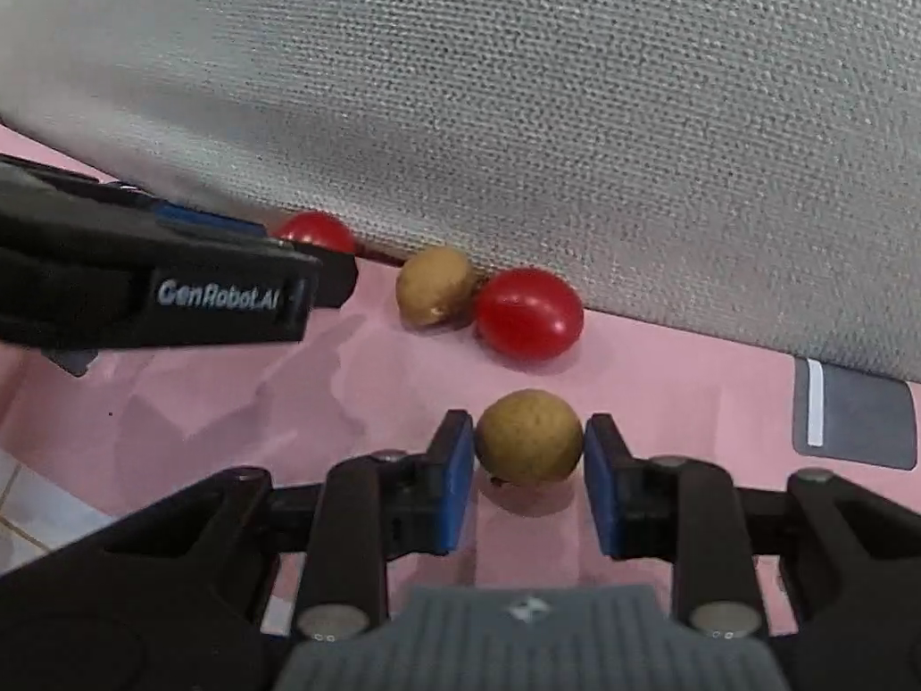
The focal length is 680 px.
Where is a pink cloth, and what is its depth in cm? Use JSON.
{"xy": [684, 394], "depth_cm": 21.2}
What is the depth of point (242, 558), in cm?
7.4
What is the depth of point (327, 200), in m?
0.243
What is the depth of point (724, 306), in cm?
22.3
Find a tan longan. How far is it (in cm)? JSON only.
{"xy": [528, 436], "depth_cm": 14.3}
